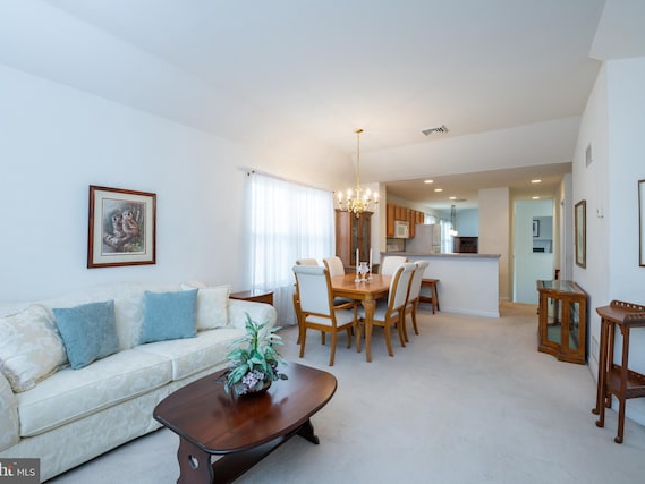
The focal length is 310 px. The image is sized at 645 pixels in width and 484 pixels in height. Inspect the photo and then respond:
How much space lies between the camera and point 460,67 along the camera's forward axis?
2.64 m

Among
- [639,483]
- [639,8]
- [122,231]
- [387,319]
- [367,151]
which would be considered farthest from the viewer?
[367,151]

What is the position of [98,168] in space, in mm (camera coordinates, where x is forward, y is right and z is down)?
(2631, -1912, -628)

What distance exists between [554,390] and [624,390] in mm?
792

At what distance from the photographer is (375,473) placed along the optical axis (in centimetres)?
167

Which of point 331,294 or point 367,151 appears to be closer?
point 331,294

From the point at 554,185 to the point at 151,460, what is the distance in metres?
7.28

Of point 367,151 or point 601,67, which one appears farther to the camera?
point 367,151

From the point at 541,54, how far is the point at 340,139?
101 inches

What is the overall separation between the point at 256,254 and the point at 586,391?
359 cm

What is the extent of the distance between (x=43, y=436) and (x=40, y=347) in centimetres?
51

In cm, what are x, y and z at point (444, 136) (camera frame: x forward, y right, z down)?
(435, 174, -150)

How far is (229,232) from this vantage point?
376cm

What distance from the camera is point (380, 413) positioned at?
2.26 meters

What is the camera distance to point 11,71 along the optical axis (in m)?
2.21

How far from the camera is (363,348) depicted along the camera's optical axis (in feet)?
12.1

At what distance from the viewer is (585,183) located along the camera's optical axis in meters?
3.31

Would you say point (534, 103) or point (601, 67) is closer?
point (601, 67)

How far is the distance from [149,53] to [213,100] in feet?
2.35

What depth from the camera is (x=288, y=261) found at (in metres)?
4.56

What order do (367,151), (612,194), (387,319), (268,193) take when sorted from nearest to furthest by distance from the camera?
(612,194) < (387,319) < (268,193) < (367,151)

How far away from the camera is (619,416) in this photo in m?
1.92

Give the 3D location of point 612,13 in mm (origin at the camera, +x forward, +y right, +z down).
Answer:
(1967, 1869, -1473)
